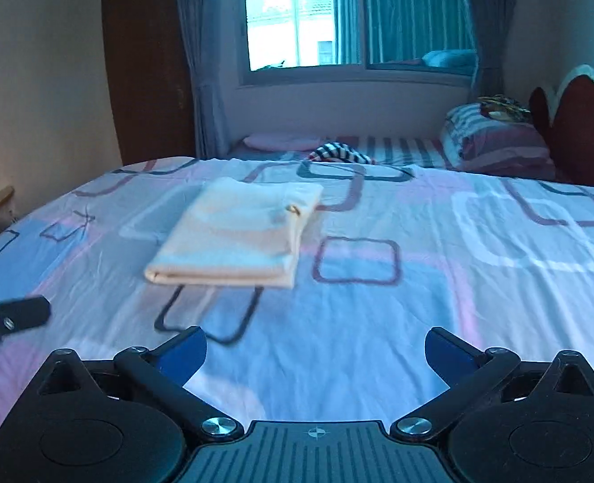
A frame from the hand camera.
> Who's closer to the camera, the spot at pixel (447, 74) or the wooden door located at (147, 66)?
the spot at pixel (447, 74)
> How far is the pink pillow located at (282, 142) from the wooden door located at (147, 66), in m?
around 1.31 meters
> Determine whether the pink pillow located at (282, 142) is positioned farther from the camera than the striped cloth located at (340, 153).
yep
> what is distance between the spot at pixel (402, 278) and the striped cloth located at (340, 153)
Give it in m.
around 0.93 meters
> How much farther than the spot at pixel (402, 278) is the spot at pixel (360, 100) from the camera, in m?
around 1.65 meters
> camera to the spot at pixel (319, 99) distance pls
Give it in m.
around 2.06 meters
